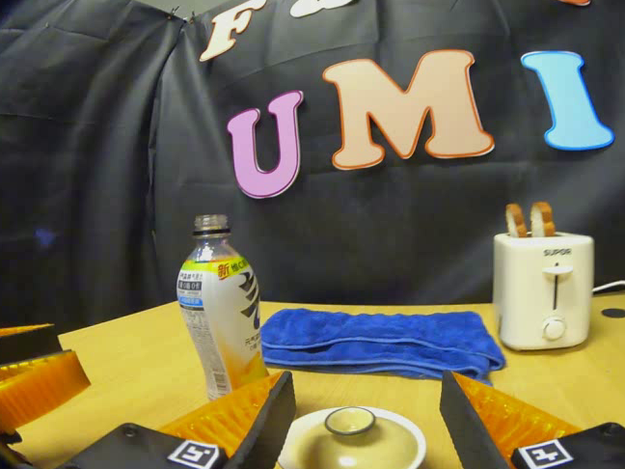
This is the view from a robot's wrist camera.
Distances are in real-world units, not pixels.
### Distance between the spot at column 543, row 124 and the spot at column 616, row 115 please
The direct distance between the spot at column 543, row 124 and the spot at column 616, row 115 works out to 8.1 in.

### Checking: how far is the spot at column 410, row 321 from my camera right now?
Measured from the camera, the spot at column 410, row 321 is 17.5 in away.

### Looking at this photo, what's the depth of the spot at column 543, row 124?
The spot at column 543, row 124 is at a depth of 20.7 in.

